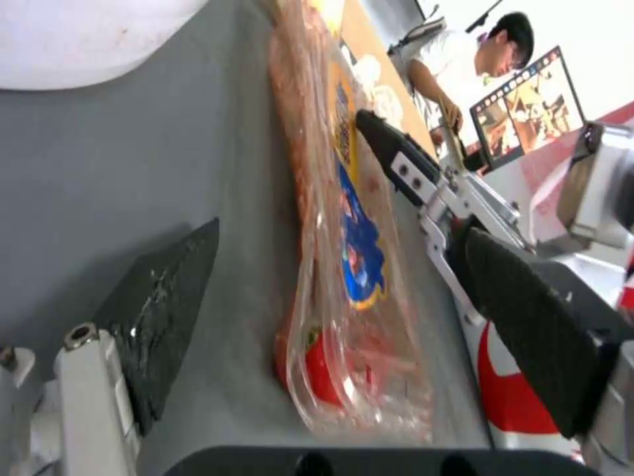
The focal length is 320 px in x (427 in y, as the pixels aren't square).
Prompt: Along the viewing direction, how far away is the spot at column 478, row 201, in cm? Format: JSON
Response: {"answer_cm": 18.8}

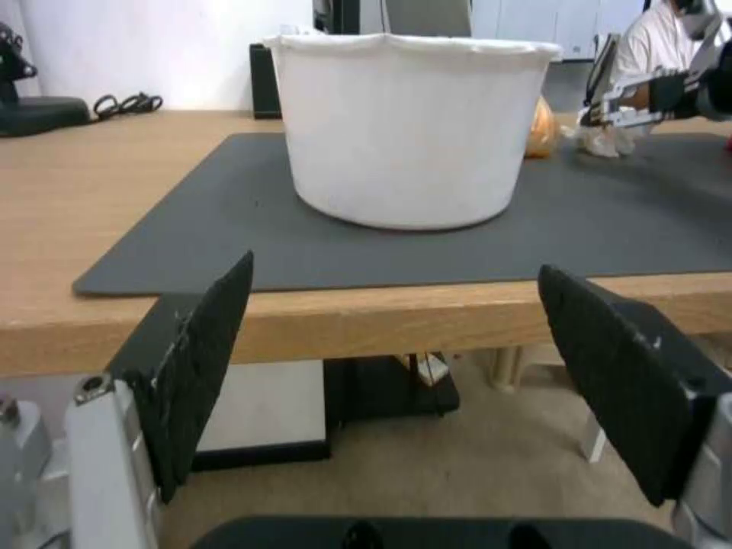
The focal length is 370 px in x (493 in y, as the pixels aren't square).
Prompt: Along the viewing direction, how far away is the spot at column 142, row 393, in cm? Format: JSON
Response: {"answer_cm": 7.5}

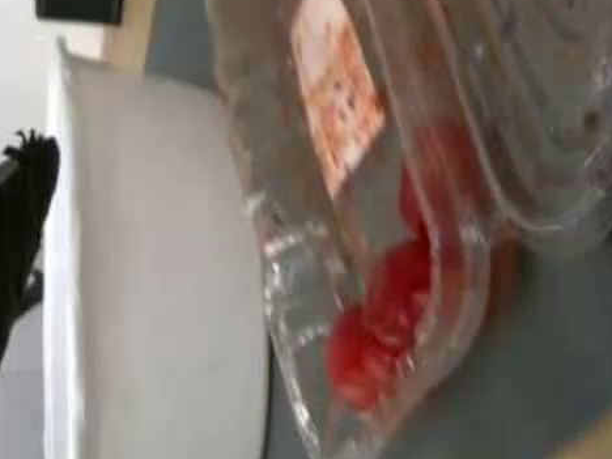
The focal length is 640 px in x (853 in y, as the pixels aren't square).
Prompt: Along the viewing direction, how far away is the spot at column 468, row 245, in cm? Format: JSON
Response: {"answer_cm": 17.3}

